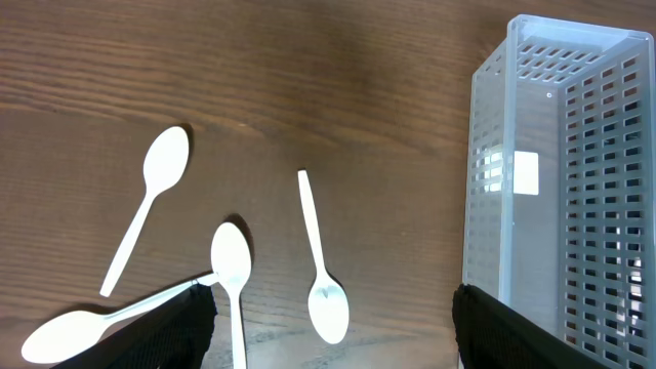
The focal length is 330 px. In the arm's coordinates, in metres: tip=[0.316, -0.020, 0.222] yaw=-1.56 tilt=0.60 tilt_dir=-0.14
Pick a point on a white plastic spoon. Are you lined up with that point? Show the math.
White plastic spoon: at (72, 332)
Spot straight below the gripper: (303, 252)
Error right in the picture ≈ -0.206 m
Error up in the picture ≈ -0.074 m
Picture right, in the arm's axes = (cos(yaw), sin(yaw)) = (cos(-1.56), sin(-1.56)) = (0.011, -1.000)
Picture up, in the arm's axes = (-sin(yaw), cos(yaw)) = (1.000, 0.011)
Move = error right × picture right + error up × picture up = -0.206 × (0.011, -1.000) + (-0.074) × (1.000, 0.011) = (-0.076, 0.205) m
Target = tip + move = (0.316, -0.020) + (-0.076, 0.205) = (0.240, 0.185) m
Length of the move = √((-0.076)² + 0.205²) = 0.219 m
Lined up (within 0.02 m)? 0.219 ≥ 0.02, so no
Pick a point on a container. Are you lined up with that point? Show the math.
Container: at (559, 255)
Spot straight below the gripper: (303, 252)
Error right in the picture ≈ 0.265 m
Error up in the picture ≈ -0.002 m
Picture right, in the arm's axes = (cos(yaw), sin(yaw)) = (cos(-1.56), sin(-1.56)) = (0.011, -1.000)
Picture up, in the arm's axes = (-sin(yaw), cos(yaw)) = (1.000, 0.011)
Move = error right × picture right + error up × picture up = 0.265 × (0.011, -1.000) + (-0.002) × (1.000, 0.011) = (0.001, -0.265) m
Target = tip + move = (0.316, -0.020) + (0.001, -0.265) = (0.317, -0.285) m
Length of the move = √(0.001² + (-0.265)²) = 0.265 m
Lined up (within 0.02 m)? 0.265 ≥ 0.02, so no
